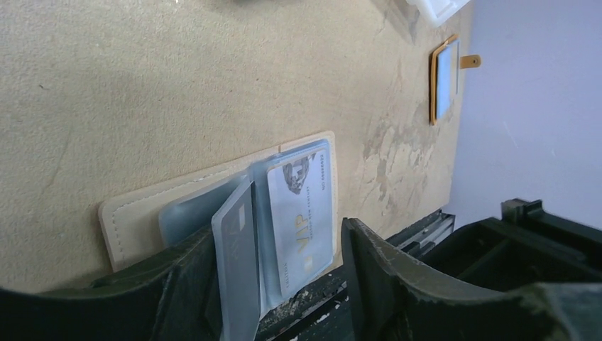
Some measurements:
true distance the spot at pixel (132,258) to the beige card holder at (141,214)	1.8cm
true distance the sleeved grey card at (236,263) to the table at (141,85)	8.3cm
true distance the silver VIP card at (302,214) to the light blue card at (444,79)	36.8cm
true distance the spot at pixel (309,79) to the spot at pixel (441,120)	38.4cm
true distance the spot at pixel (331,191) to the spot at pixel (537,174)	57.4cm
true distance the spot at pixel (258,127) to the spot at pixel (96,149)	8.2cm
